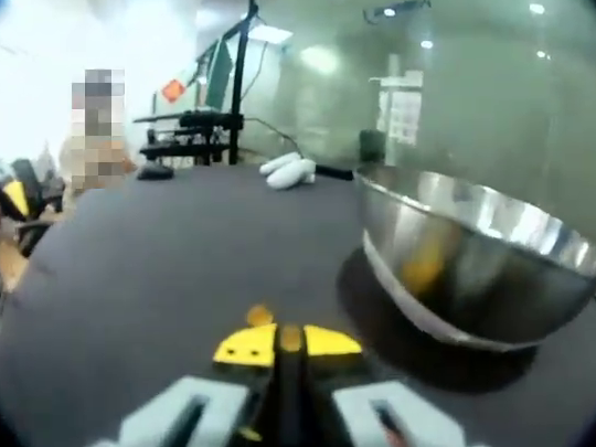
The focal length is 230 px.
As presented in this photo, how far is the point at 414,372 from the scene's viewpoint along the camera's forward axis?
0.331 ft

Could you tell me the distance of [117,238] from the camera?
20.0cm

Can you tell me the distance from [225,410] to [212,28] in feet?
3.317

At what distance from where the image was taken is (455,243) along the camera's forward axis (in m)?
0.062

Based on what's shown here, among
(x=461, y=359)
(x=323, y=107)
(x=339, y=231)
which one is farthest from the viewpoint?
(x=323, y=107)

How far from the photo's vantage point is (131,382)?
0.243ft

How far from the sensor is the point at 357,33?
0.545 m

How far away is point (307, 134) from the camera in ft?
2.912

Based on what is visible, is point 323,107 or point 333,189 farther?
point 323,107

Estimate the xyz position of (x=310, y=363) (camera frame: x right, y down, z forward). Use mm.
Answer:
(5, 51, 74)

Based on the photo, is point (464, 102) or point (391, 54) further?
point (391, 54)

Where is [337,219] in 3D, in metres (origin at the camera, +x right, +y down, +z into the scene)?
(0.054, -0.006, 0.319)

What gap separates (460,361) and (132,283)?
0.795 ft

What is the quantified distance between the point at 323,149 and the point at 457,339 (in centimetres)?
81.3

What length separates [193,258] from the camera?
19.2 cm

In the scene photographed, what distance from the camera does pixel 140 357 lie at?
0.091 meters

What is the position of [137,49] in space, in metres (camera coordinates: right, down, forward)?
(-2.155, -2.362, 1.879)

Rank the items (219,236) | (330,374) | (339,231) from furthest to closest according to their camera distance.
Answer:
(339,231) → (219,236) → (330,374)

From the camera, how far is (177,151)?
1.485 m

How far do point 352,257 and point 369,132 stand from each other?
0.532 meters

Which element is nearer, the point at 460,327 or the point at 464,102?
the point at 460,327

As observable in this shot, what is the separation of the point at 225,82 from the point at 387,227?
0.887m
